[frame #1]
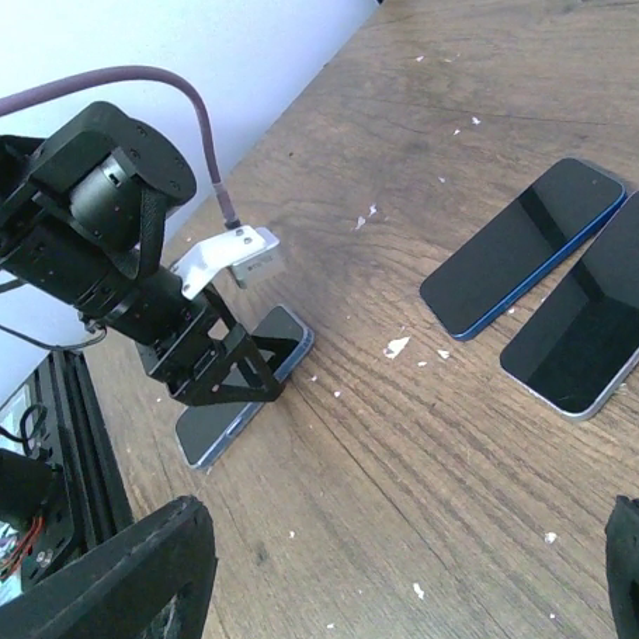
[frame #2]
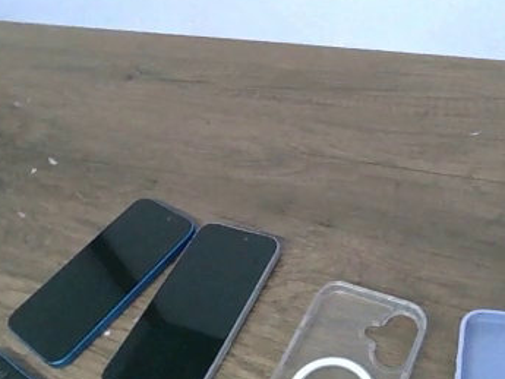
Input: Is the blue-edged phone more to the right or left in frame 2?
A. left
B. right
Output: A. left
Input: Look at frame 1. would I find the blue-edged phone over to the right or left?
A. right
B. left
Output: A. right
